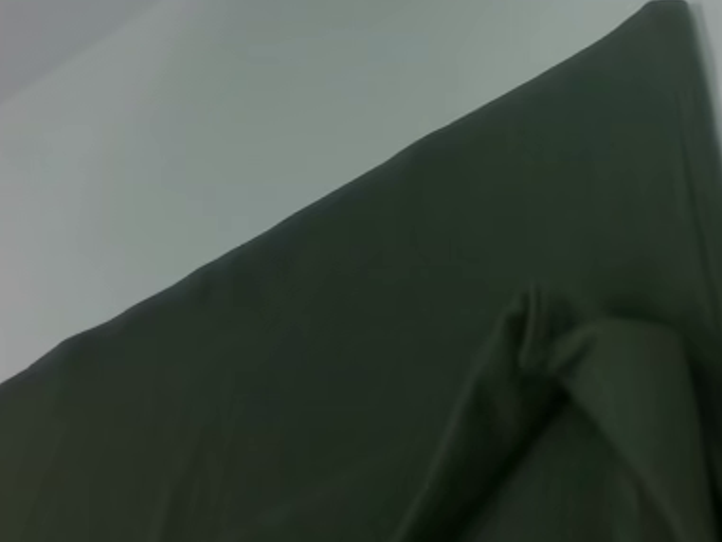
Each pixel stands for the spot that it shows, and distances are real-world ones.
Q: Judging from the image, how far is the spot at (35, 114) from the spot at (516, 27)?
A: ~58.2cm
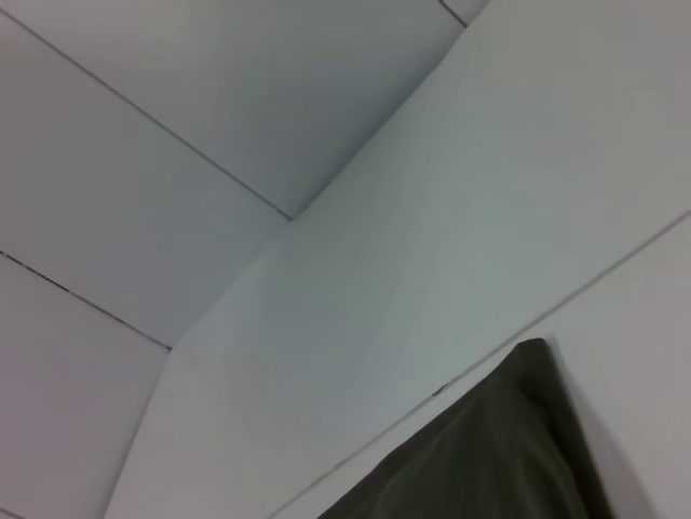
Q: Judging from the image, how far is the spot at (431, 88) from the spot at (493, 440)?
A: ~62.8cm
